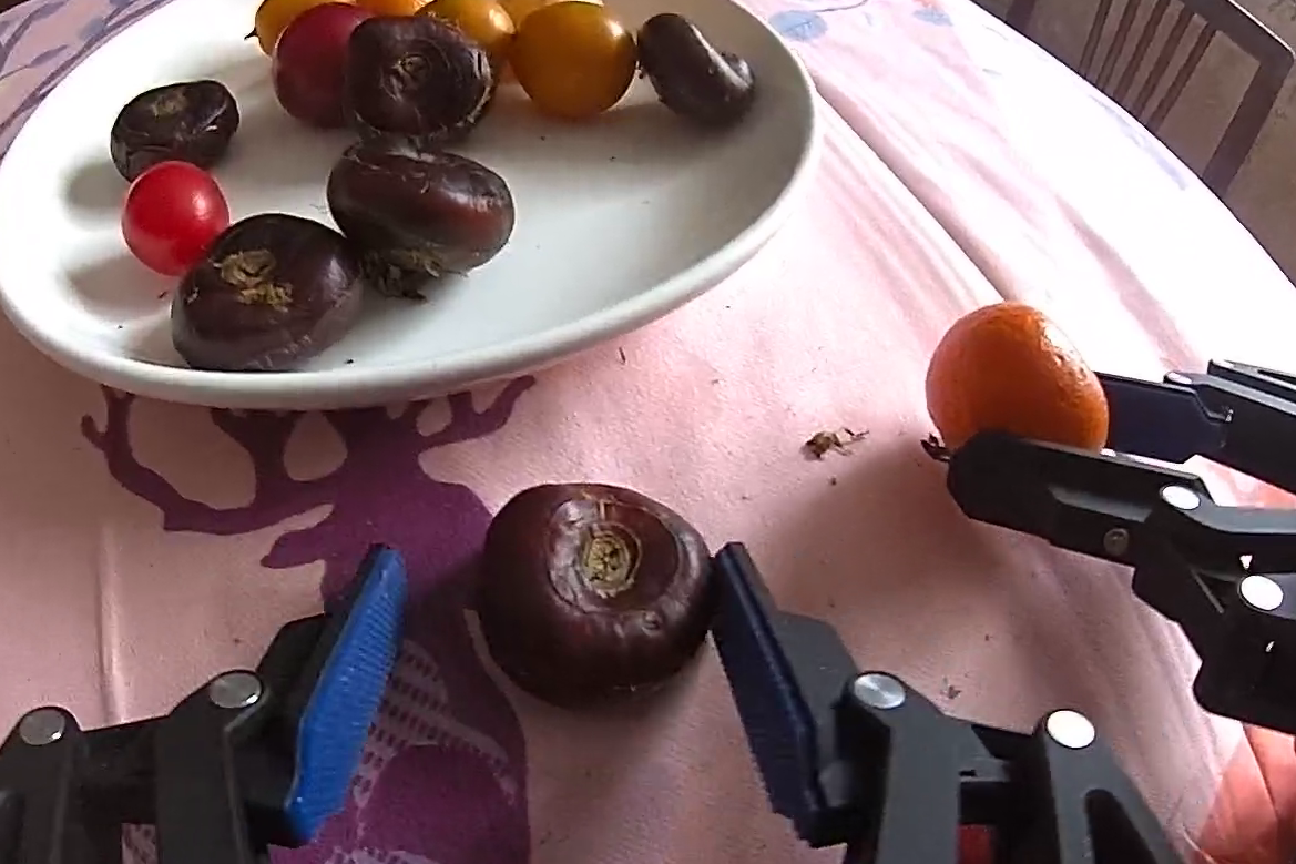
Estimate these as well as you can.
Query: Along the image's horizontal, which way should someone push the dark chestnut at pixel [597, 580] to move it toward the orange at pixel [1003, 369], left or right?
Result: Right.
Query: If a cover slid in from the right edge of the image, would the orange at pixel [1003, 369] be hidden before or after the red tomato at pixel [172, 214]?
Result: Before.
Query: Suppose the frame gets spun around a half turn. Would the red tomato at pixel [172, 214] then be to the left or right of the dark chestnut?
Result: Right.
